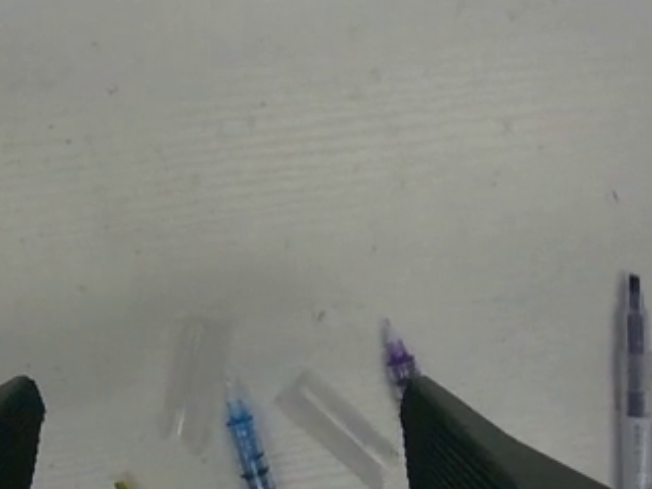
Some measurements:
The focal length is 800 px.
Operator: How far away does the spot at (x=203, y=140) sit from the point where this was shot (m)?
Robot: The z-distance from the camera to the spot at (x=203, y=140) is 0.25 meters.
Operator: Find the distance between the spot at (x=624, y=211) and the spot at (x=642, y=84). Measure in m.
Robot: A string stretched from the spot at (x=624, y=211) to the spot at (x=642, y=84) would measure 0.04 meters.
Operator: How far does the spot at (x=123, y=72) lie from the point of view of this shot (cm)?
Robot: The range from the camera to the spot at (x=123, y=72) is 25 centimeters.
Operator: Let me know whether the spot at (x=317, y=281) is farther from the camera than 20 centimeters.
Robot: yes
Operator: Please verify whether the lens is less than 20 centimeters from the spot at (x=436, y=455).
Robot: yes
